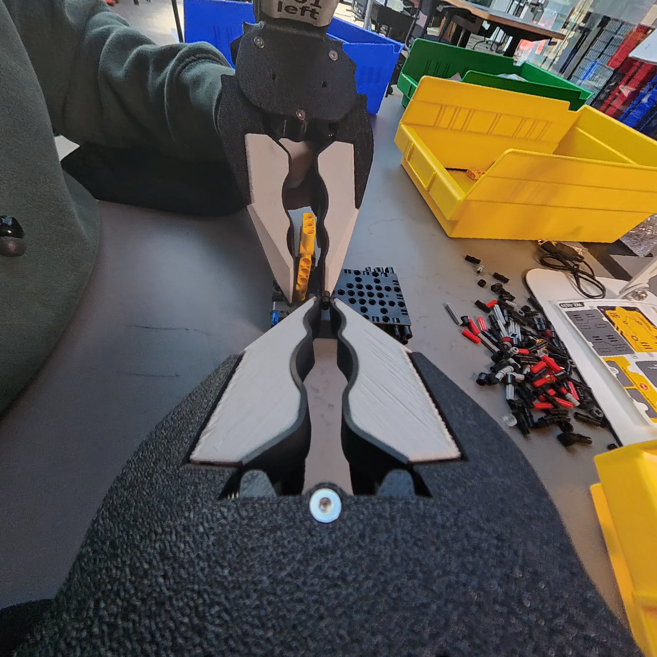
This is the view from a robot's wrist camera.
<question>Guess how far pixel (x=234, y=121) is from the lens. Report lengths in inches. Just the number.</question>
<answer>6.3</answer>
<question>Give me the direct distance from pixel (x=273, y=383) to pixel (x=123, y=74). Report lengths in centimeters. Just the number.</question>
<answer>31.6</answer>
